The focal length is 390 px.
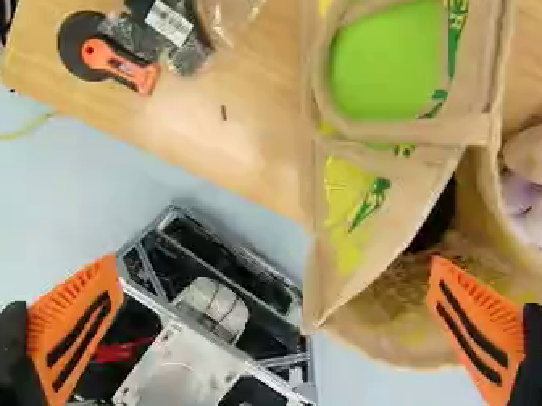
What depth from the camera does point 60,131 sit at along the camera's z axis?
1264 millimetres

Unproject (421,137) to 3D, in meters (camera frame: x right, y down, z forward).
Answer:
(0.103, -0.045, 0.259)

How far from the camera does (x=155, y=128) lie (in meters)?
0.543

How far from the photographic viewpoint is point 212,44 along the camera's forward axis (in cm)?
50.3

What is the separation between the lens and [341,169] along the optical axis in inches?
19.11

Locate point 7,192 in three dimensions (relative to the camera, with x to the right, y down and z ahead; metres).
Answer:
(-0.915, -0.038, 1.337)

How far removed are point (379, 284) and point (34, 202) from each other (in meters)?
1.326

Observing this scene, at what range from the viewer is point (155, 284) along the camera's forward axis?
31.08 inches

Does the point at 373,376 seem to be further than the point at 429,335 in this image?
Yes

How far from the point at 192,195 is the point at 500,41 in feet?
3.768

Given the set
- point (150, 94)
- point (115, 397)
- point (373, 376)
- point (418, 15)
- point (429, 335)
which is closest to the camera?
point (429, 335)

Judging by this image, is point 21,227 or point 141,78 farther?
point 21,227

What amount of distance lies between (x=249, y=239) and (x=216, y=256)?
0.220 metres

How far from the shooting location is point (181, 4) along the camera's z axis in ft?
1.571

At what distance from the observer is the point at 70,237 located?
53.92 inches

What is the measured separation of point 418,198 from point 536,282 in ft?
0.396

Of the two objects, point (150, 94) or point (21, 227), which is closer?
point (150, 94)

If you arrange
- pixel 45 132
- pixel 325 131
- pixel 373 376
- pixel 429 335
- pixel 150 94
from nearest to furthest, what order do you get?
1. pixel 429 335
2. pixel 325 131
3. pixel 150 94
4. pixel 45 132
5. pixel 373 376

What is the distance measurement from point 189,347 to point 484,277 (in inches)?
22.66

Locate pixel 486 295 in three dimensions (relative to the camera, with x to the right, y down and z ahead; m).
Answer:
(0.081, 0.035, 0.146)

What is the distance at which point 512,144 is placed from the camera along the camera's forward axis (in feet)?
1.605

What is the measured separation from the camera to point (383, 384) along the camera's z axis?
1.458 metres

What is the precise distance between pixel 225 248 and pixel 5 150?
84.1 cm
